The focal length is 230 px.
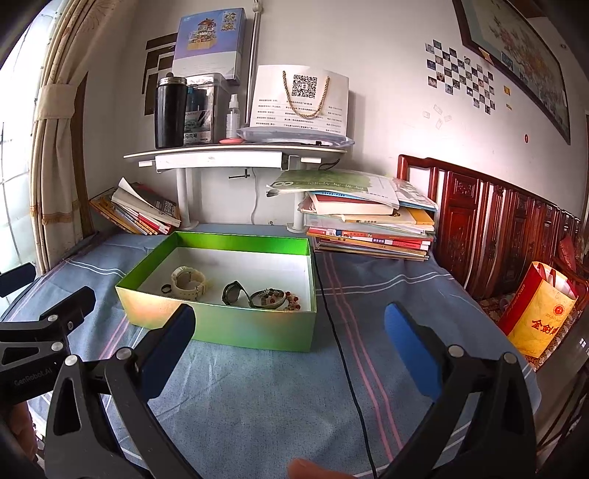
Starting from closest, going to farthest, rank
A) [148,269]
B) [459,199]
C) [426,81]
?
[148,269], [426,81], [459,199]

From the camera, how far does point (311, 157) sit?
403 millimetres

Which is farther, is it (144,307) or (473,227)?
(473,227)

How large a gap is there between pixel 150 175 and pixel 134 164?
82mm

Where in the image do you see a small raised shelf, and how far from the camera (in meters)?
(236,153), 0.367 meters

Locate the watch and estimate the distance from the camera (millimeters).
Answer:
[189, 282], 377 millimeters

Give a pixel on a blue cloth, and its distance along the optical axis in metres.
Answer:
(258,387), 0.218 metres

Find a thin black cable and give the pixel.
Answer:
(343, 361)

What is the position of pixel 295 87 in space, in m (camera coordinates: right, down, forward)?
(0.010, -0.363, 0.456)

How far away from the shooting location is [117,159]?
1.965 feet

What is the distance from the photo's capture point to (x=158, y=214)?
1.797 ft

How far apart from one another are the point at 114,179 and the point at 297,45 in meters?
0.764

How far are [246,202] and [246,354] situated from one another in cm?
51.9

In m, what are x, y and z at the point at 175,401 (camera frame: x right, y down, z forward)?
(-0.130, 0.181, 0.181)

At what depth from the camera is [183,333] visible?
9.2cm

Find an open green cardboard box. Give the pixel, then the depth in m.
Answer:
(236, 324), 0.250 m

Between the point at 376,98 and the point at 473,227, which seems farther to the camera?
the point at 473,227

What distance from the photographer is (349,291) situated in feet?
1.295

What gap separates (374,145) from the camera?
64.3cm

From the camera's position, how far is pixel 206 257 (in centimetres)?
44.2

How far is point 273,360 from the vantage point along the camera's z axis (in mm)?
257

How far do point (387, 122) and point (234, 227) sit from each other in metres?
0.594
